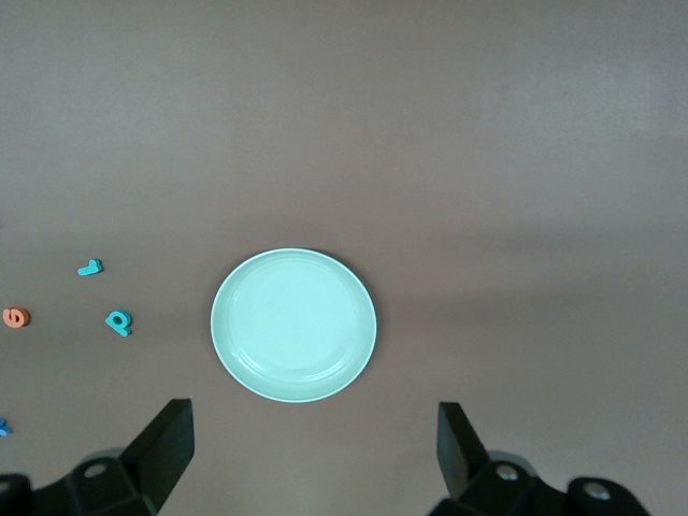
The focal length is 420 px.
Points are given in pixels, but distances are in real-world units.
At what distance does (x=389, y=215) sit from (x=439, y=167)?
0.079m

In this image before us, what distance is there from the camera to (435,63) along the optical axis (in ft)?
1.485

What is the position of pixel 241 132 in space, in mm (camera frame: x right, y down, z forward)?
(-119, -144, 470)

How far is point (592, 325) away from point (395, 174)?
0.316 metres

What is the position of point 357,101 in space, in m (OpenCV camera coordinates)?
(0.012, -0.176, 0.462)

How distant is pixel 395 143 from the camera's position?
0.472m

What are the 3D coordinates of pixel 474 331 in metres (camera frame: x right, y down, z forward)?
(0.162, 0.091, 0.525)

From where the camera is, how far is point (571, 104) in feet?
1.516

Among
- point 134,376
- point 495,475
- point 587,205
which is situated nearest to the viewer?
point 495,475

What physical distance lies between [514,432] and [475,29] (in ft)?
1.649

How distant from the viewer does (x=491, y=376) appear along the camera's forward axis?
53.9 cm

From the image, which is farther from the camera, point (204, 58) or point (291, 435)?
point (291, 435)

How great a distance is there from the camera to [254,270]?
1.630ft

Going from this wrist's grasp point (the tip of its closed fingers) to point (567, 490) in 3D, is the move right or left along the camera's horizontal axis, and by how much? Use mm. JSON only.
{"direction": "right", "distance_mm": 64}

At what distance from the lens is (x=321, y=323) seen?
518 millimetres

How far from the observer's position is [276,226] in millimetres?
495

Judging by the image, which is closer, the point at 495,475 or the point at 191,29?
the point at 495,475

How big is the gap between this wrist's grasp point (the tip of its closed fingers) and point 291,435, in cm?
44.0

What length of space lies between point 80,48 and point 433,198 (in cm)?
42.5

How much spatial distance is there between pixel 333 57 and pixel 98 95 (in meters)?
0.266

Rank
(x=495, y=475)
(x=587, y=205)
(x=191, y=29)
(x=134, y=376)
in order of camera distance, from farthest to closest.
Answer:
(x=134, y=376)
(x=587, y=205)
(x=191, y=29)
(x=495, y=475)

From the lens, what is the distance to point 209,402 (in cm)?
55.0

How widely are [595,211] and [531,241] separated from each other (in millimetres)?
81

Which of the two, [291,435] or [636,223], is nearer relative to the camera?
[636,223]

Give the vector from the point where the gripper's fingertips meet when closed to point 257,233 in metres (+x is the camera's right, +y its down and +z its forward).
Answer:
(-0.096, -0.091, 0.333)

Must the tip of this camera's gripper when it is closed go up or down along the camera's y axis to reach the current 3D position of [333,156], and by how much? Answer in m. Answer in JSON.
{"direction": "up", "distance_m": 0.178}

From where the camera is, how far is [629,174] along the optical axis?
18.89 inches
